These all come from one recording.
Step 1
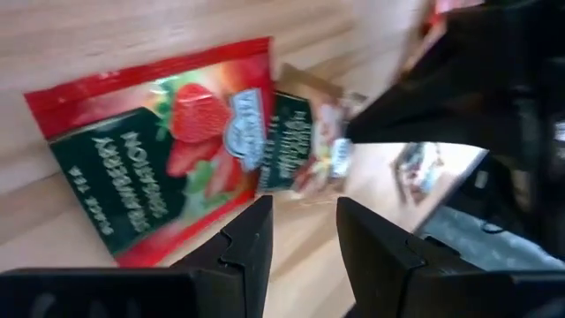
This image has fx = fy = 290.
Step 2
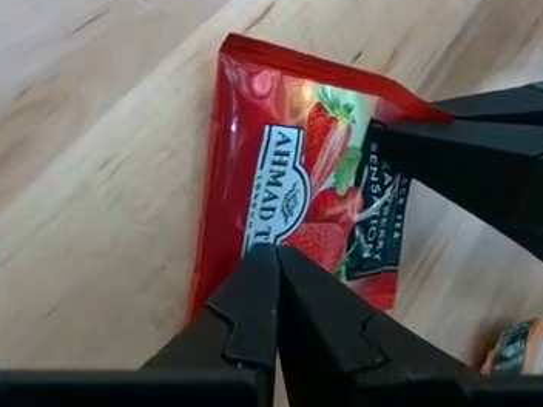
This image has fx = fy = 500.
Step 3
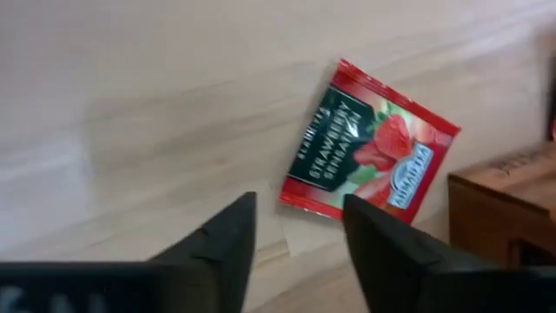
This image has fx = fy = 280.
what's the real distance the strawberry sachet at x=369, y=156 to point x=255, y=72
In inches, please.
2.5 inches
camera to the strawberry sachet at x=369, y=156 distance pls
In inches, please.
5.2 inches
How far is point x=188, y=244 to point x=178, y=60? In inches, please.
2.8 inches
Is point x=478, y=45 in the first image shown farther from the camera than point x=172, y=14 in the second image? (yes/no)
yes
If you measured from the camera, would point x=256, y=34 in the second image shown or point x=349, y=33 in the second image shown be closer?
point x=256, y=34 in the second image shown
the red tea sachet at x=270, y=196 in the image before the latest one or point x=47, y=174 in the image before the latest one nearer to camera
point x=47, y=174 in the image before the latest one
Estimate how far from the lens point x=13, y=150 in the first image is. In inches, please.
2.8 inches
